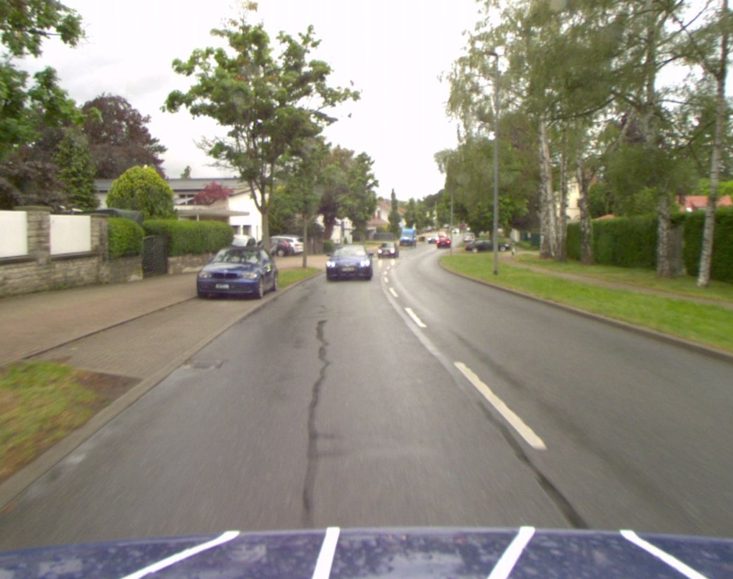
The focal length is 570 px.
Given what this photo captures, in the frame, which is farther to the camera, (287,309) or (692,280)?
(692,280)

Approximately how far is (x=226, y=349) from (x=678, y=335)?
6.86 m

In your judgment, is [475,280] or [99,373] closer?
[99,373]

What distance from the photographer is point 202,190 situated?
46.6 metres

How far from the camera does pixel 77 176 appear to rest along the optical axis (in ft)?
119

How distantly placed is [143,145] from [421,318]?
6011 cm

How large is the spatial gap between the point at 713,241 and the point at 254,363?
1633 cm

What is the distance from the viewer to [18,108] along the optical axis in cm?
1679

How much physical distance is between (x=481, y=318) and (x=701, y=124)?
11.8 meters

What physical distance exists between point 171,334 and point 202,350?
1.69 metres

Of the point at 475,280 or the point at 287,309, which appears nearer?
the point at 287,309

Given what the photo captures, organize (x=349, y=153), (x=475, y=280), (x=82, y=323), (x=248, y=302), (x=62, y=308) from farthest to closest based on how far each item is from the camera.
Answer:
1. (x=349, y=153)
2. (x=475, y=280)
3. (x=248, y=302)
4. (x=62, y=308)
5. (x=82, y=323)

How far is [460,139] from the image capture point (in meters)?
40.9

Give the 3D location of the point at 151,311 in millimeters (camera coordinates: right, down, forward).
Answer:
(-4869, 472, 12631)

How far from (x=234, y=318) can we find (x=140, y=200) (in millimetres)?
20720

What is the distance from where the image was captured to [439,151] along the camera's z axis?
41.0 m

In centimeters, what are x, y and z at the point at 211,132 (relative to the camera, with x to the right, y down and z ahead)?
(-576, -574, 2031)

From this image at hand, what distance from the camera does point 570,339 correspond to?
9.60 meters

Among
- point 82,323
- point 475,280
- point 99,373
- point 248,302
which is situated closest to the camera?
point 99,373

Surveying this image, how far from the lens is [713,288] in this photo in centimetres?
2020

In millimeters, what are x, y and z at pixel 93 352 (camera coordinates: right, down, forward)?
(-4079, 920, 8369)

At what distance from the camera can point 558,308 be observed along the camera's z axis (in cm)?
1280

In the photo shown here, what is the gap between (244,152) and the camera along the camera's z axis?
17748 millimetres
